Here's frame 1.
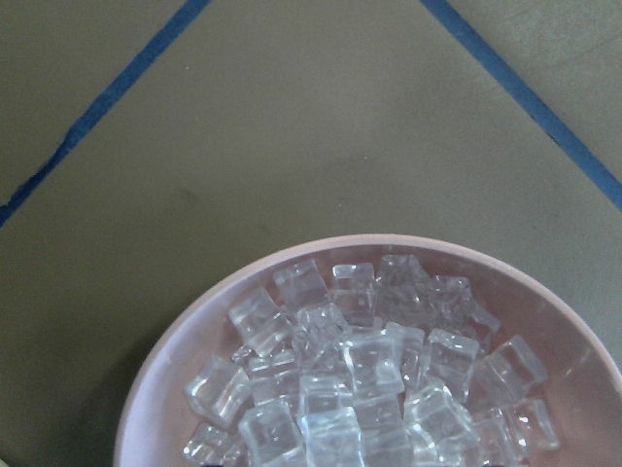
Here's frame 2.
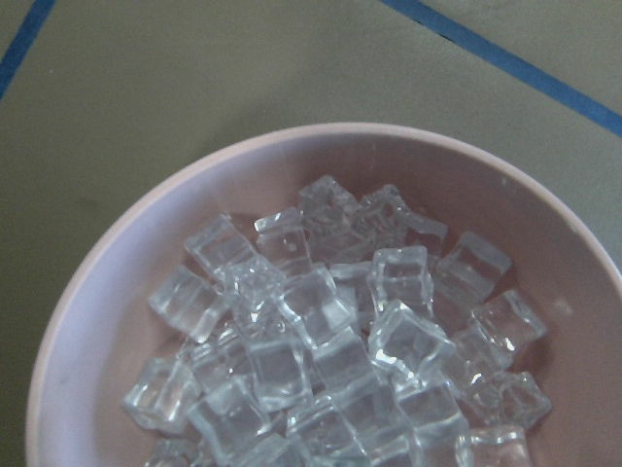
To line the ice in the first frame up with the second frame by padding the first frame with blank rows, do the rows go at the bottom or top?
Bottom

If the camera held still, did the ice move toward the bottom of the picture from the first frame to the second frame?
No

